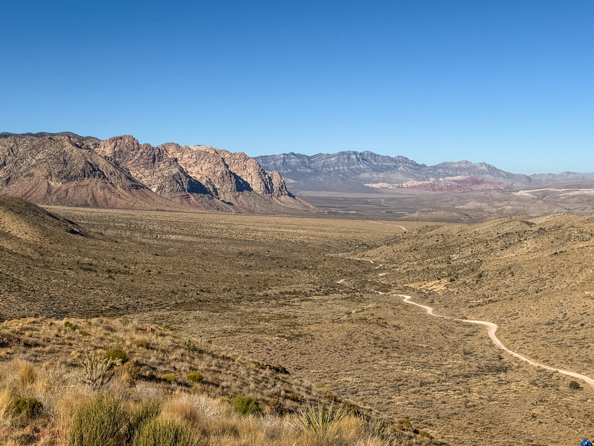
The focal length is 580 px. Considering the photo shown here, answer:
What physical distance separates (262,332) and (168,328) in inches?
392

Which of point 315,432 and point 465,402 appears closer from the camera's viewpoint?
point 315,432

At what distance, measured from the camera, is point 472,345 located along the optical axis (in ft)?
133

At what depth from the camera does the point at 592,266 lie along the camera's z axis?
2061 inches

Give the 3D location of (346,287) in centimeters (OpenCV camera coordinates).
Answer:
(650, 823, 7354)

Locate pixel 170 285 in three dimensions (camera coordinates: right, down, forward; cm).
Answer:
(-1426, 731, 6925)

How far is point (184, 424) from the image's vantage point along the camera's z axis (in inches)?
332

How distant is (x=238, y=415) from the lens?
41.3ft

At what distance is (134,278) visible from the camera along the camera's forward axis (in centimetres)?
7060

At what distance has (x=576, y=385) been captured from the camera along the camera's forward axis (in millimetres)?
29531

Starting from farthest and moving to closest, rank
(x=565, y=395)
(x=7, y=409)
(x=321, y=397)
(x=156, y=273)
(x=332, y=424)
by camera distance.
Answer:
(x=156, y=273) > (x=565, y=395) > (x=321, y=397) > (x=332, y=424) > (x=7, y=409)

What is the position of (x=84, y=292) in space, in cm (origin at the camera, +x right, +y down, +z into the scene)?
(-2073, 694, 6008)

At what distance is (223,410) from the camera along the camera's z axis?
512 inches

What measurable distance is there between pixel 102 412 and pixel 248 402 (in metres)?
7.89

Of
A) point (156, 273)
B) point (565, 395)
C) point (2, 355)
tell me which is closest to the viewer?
point (2, 355)

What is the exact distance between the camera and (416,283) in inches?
2867

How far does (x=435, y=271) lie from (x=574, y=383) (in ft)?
154

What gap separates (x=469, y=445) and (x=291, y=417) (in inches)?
418

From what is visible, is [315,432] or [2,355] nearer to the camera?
[315,432]

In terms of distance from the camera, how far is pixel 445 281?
68.5m

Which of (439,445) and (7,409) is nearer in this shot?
(7,409)

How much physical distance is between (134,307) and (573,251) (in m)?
45.0

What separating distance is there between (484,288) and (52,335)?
1838 inches
